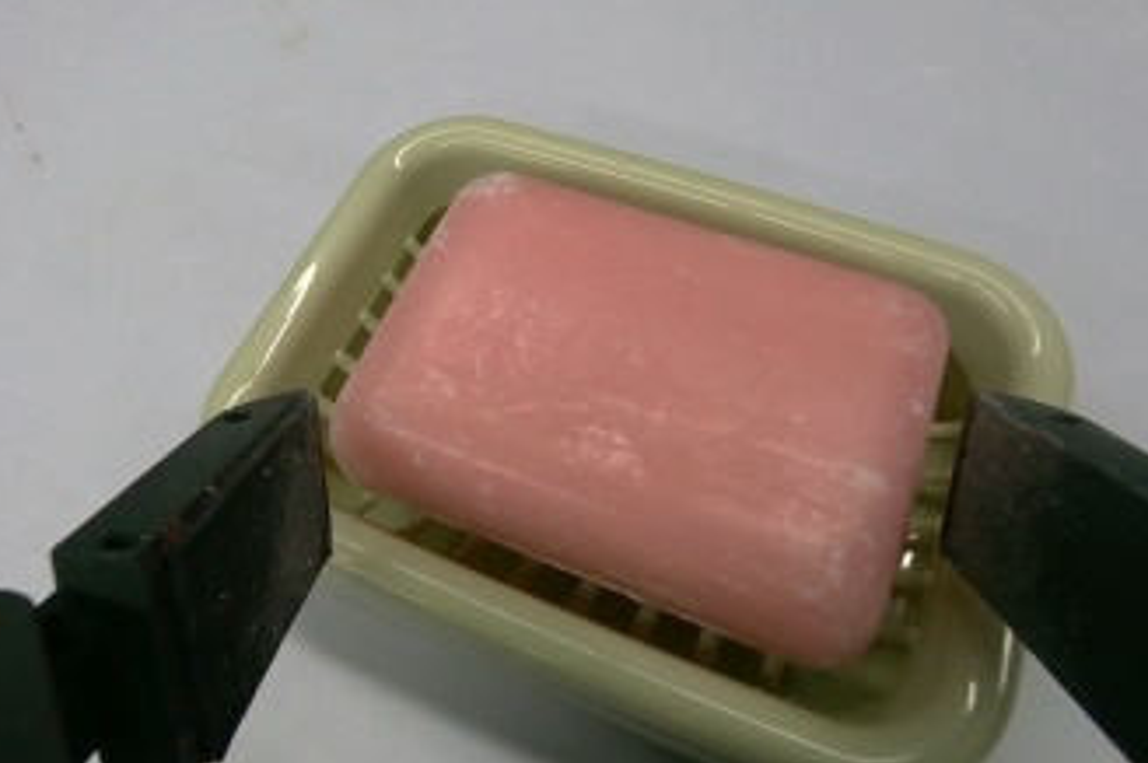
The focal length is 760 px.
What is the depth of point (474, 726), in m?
0.126
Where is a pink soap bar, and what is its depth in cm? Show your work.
Location: (645, 411)
Edge pixels: (387, 313), (912, 495)
Size in pixels = √((912 - 387)² + (495 - 313)²) = 556 px
True size ≈ 7.5 cm
Distance from the camera = focal length × true size / size in pixels = 760 × 7.5 / 556 = 10.3 cm
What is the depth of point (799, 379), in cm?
10.0
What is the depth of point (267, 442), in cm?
8.2
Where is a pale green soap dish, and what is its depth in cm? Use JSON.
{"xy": [988, 306], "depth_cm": 11.9}
